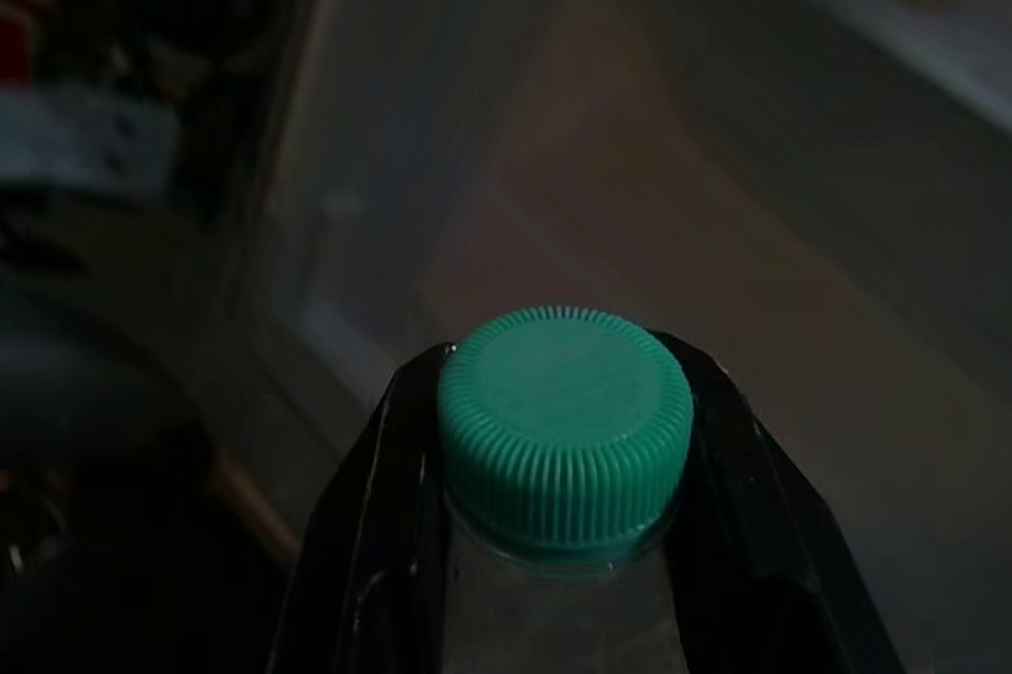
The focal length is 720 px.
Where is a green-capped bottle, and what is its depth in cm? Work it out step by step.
Pixel: (566, 440)
Opposite edges: (447, 491), (673, 491)
Span in the image = 673 - 447 = 226 px
Physical span ≈ 2.3 cm
Depth = focal length · physical span / span in the image = 720 · 2.3 / 226 = 7.3 cm
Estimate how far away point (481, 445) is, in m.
0.070
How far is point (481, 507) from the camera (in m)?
0.071
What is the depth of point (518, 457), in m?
0.068
